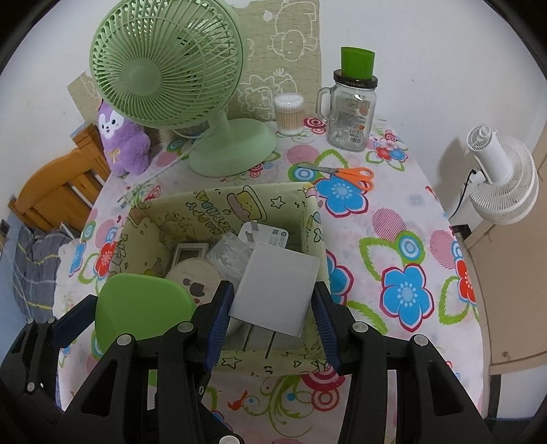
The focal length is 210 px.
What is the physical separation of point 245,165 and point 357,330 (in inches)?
12.67

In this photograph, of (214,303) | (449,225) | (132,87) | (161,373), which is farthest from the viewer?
(449,225)

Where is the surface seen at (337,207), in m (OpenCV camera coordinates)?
(0.092, -0.037, 0.284)

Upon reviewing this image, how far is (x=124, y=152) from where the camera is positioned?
340 mm

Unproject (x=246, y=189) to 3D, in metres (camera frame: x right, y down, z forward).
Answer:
(-0.024, -0.041, 0.189)

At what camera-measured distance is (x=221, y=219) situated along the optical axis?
0.720 feet

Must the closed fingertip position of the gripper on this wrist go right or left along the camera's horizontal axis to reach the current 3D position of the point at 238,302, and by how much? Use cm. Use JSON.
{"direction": "left", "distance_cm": 1.9}

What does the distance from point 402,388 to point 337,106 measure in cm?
35.6

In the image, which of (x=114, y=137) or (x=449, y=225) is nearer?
(x=449, y=225)

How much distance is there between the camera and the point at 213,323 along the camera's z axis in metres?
0.081

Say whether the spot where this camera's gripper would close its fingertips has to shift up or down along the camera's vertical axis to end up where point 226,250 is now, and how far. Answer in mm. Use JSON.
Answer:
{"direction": "up", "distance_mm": 23}

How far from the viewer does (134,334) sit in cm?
10.3

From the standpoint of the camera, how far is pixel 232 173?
342mm

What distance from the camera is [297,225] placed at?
0.726ft

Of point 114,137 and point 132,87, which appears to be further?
point 114,137

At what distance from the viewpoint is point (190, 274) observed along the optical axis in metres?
0.213

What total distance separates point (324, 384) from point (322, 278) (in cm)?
13.4

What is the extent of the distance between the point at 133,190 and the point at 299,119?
366 millimetres

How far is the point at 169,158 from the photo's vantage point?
402 mm

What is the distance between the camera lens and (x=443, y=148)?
0.463 metres

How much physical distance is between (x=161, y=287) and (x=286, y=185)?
0.133 metres

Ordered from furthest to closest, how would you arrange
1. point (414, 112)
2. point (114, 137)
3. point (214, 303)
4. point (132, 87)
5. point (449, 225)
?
point (414, 112) > point (114, 137) > point (449, 225) > point (132, 87) > point (214, 303)

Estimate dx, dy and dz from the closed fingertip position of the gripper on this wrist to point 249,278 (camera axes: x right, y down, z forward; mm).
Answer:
(-13, -13, -18)

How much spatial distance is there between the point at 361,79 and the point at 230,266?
0.309 metres

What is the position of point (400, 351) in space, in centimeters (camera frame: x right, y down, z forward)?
(5.2, 4.8, 6.4)

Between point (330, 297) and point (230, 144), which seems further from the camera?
point (230, 144)

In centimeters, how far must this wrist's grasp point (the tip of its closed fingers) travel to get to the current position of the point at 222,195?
10.8
